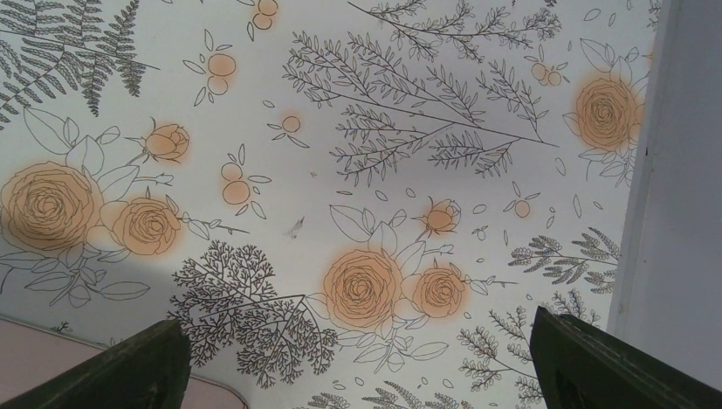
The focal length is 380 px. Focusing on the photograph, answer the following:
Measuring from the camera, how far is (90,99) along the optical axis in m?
0.168

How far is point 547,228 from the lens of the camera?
20.9 centimetres

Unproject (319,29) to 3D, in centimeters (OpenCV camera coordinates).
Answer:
(-2.1, -8.8, 18.8)

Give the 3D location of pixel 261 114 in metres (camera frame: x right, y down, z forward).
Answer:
(-0.048, -0.044, 0.182)

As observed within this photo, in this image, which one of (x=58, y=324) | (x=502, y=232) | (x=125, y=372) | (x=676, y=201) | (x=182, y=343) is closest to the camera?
(x=125, y=372)

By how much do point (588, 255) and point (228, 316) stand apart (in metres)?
0.198

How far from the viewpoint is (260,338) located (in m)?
0.180

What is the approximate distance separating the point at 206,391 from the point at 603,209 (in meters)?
0.233

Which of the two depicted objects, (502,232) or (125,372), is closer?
(125,372)

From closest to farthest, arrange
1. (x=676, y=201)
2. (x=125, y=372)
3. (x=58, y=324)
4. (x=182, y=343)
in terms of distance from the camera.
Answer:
(x=125, y=372) → (x=182, y=343) → (x=58, y=324) → (x=676, y=201)

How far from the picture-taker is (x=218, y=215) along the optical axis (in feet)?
0.582

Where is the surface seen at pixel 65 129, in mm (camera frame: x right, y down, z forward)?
(-132, -33, 166)

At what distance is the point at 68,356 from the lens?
0.162 m

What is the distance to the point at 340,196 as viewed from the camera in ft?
0.617

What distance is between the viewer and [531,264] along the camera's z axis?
20.7 centimetres

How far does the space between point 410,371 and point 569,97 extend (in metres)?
0.176

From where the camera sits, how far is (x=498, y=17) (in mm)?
206

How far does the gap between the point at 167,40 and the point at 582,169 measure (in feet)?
0.751

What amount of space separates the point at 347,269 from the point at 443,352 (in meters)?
0.068

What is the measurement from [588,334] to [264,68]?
170 mm

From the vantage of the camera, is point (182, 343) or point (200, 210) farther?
point (200, 210)

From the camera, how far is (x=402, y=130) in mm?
195

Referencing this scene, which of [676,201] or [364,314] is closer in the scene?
[364,314]
